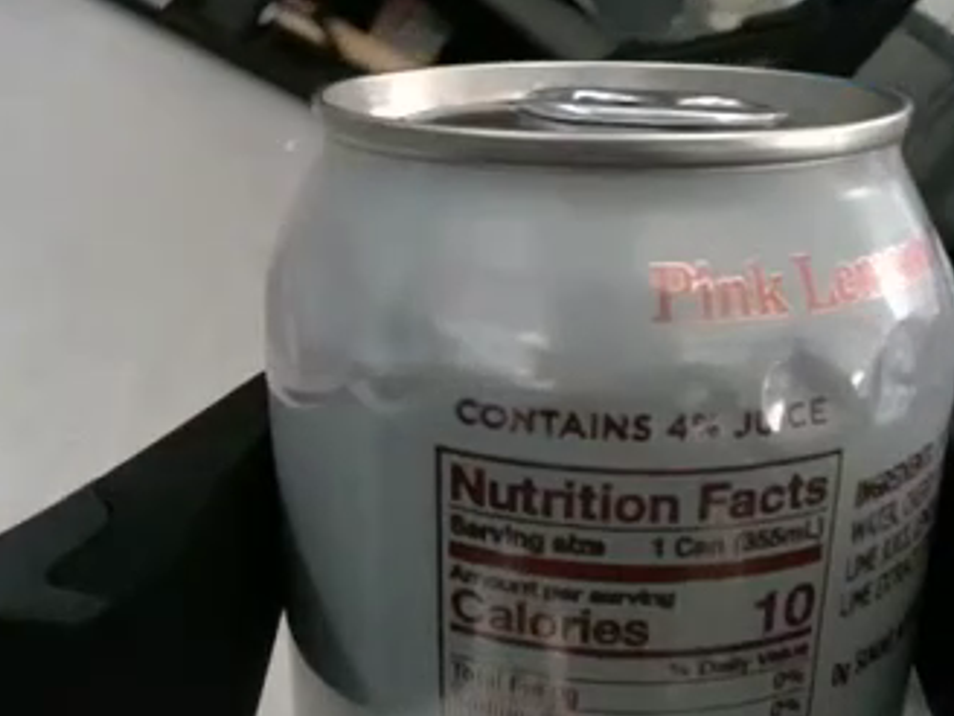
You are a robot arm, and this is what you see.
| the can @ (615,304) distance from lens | 6.3 centimetres |
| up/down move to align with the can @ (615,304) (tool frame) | Up: 3.0 centimetres |
